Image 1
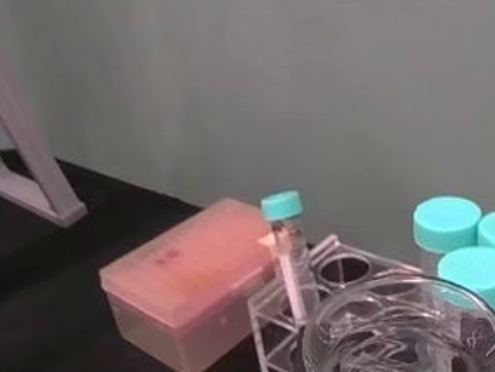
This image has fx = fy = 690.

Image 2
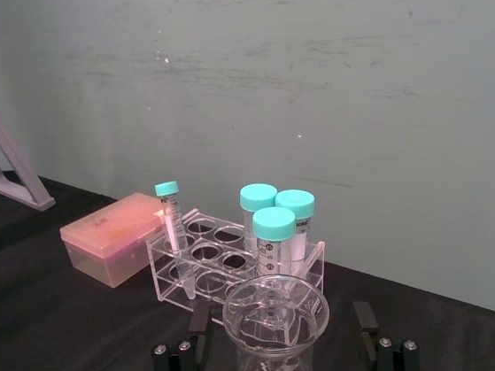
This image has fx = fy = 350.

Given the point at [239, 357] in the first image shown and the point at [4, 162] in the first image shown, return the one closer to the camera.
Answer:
The point at [239, 357] in the first image shown.
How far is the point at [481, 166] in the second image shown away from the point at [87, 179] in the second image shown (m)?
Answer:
About 1.094 meters.
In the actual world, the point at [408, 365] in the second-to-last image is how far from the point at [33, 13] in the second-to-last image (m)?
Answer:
About 1.296 meters.
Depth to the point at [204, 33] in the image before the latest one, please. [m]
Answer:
About 0.990 meters.
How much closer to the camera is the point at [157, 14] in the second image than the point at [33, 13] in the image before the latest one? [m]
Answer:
0.578 meters.
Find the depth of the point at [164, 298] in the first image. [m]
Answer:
About 0.442 meters.
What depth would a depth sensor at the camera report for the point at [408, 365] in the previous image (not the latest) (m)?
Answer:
About 0.156 meters.
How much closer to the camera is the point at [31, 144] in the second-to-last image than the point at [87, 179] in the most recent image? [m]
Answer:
0.514 meters.
